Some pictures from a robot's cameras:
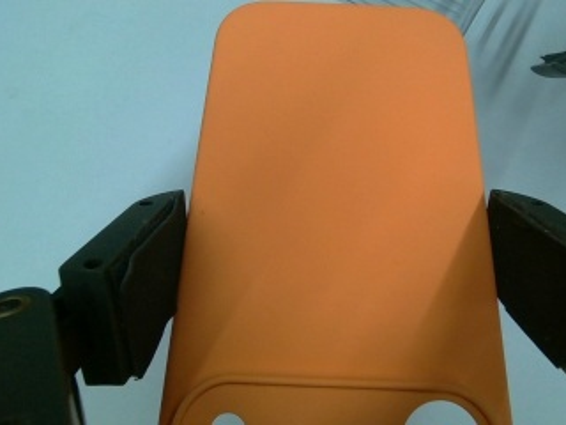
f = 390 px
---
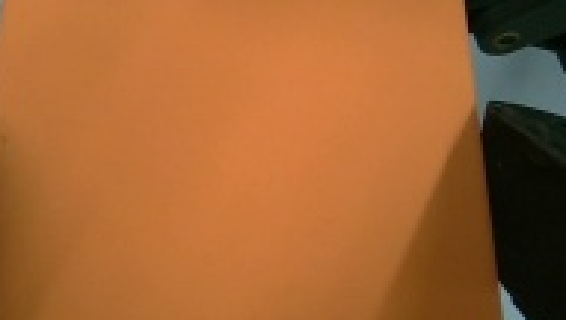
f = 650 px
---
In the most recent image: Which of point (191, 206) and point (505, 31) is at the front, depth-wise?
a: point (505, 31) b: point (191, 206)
b

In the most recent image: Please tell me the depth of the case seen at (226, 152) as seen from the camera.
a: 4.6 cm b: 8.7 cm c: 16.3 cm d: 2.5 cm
b

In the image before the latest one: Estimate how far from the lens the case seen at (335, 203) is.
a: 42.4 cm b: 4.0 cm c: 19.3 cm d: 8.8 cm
d

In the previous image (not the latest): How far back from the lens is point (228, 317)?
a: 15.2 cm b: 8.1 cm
b

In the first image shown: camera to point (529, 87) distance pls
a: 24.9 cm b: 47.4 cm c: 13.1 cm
a

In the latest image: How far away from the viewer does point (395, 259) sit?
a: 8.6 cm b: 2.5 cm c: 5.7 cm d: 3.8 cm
a

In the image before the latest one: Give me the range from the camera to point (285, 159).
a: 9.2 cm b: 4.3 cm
a

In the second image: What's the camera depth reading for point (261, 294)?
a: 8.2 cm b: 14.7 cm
a

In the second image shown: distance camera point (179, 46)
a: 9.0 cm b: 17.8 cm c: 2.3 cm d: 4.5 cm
a

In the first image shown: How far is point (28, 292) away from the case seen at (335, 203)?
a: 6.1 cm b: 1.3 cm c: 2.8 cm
a

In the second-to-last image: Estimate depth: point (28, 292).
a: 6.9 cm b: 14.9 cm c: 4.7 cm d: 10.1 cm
a

